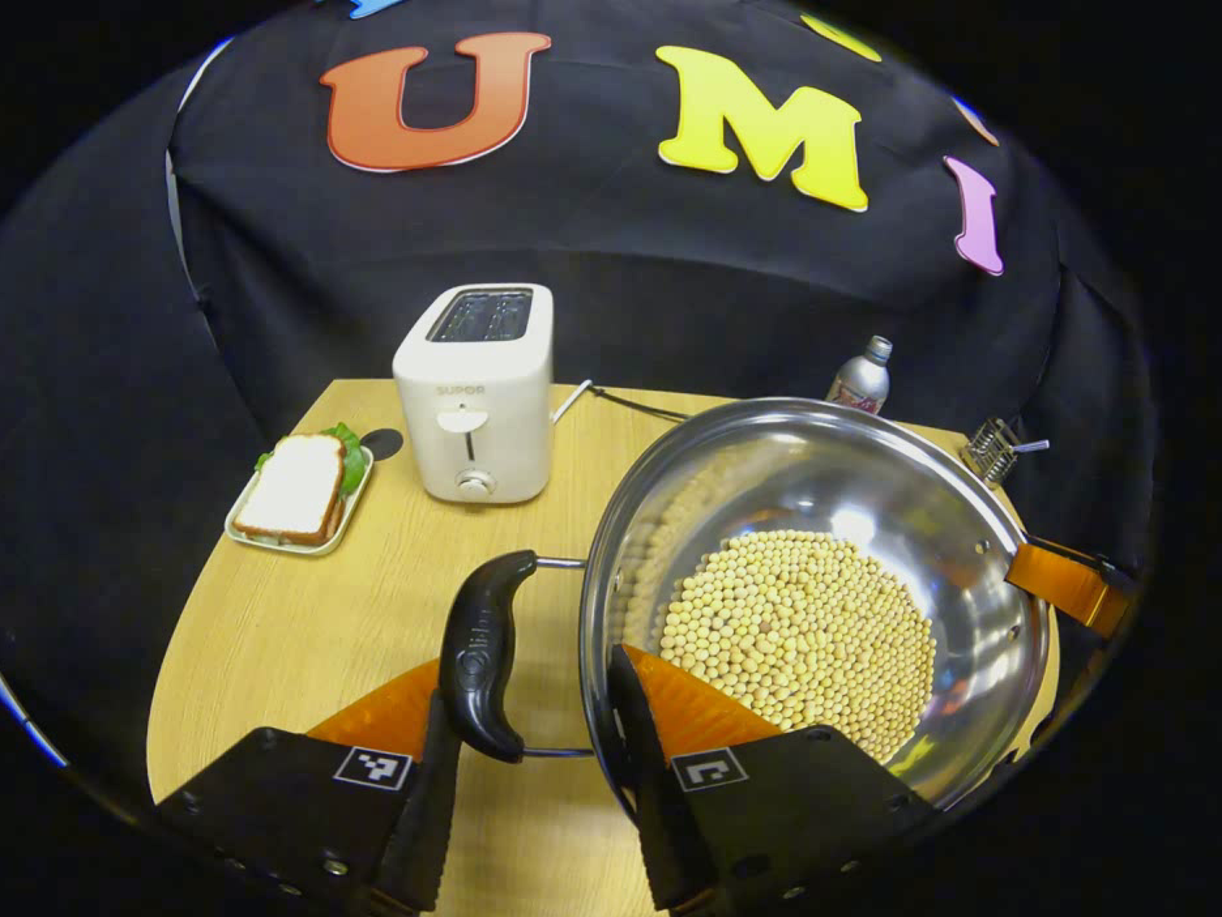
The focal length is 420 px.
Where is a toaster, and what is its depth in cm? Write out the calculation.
Pixel: (474, 354)
Endpoints: (398, 393), (548, 393)
Apparent span = 548 - 398 = 150 px
True span ~ 11.3 cm
Depth = focal length * true span / apparent span = 420 * 11.3 / 150 = 31.6 cm
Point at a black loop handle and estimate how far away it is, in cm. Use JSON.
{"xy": [481, 638], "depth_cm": 12.0}
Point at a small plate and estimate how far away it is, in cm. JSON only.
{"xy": [248, 540], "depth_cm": 31.4}
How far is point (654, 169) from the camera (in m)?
0.413
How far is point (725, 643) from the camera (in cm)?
18.8
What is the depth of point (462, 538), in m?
0.355
